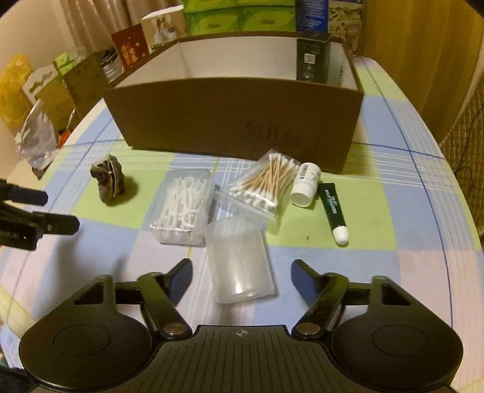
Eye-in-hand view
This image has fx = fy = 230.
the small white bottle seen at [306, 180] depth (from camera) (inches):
9.1
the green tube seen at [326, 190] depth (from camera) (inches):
9.6
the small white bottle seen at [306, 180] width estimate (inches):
1.0
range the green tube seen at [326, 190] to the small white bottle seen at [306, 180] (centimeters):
3.1
